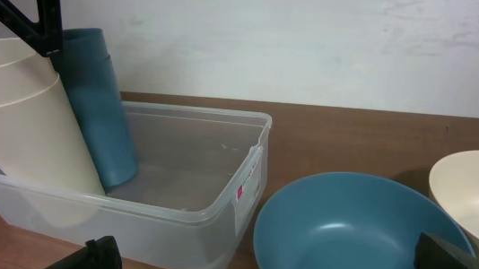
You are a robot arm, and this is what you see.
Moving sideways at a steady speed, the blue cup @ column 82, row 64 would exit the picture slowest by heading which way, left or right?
right
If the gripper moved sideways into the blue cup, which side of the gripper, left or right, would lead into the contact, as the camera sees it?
left
